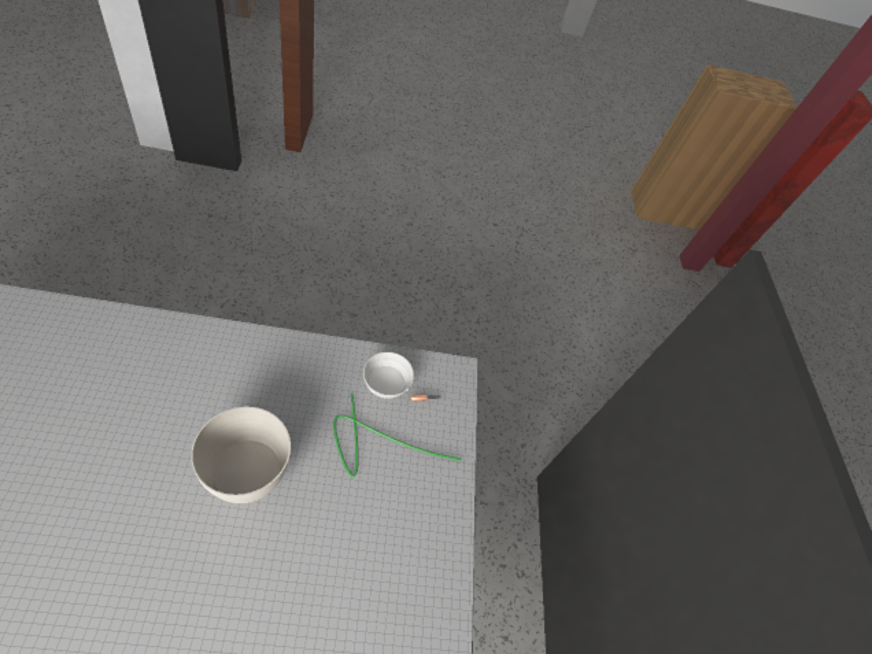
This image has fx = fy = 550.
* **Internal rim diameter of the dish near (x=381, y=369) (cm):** 9.7 cm
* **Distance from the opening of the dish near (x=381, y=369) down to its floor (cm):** 3.3 cm
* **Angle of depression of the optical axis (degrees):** 53°
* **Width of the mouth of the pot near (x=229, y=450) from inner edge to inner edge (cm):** 14.8 cm
